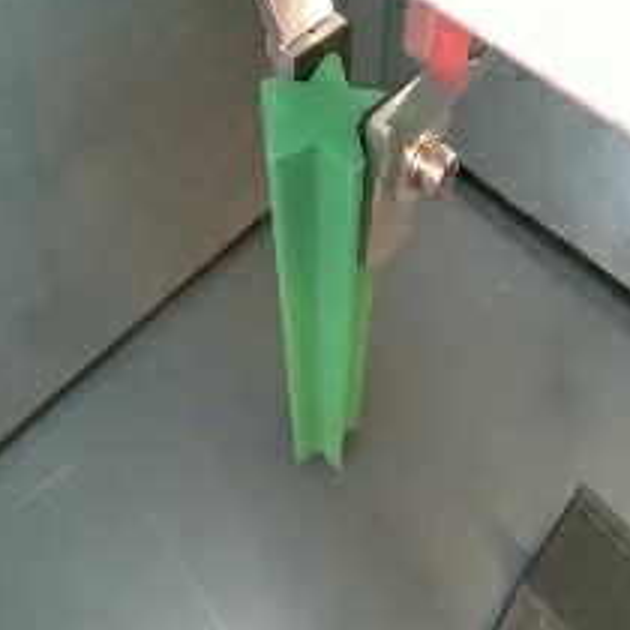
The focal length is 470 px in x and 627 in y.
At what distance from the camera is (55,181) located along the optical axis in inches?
9.32

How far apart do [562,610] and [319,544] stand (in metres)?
0.10

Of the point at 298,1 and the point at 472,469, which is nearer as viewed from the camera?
the point at 298,1

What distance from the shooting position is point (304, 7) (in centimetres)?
12.8

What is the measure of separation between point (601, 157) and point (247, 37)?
221mm

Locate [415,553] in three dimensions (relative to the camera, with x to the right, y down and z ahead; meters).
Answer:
(0.046, 0.082, 0.216)

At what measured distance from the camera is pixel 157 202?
264 millimetres

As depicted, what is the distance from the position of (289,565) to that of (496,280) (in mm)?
175

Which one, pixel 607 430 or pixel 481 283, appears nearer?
pixel 607 430

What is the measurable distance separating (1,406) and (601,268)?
1.091ft

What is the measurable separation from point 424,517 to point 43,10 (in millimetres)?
264

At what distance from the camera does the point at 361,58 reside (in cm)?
33.2

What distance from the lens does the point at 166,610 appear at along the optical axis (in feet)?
0.67

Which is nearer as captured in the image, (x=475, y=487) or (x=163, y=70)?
(x=475, y=487)

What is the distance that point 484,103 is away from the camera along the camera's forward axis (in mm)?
309

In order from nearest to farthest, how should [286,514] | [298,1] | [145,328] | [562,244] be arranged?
1. [298,1]
2. [286,514]
3. [145,328]
4. [562,244]

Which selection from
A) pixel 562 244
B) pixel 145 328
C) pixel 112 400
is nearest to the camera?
pixel 112 400

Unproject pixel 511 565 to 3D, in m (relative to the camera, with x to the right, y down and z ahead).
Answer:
(0.089, 0.085, 0.213)

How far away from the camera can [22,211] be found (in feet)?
0.76

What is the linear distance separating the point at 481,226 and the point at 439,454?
128 millimetres

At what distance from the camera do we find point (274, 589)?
20.9 centimetres

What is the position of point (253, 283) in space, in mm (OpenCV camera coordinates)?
(-37, -14, 286)

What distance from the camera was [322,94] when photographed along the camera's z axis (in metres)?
0.13
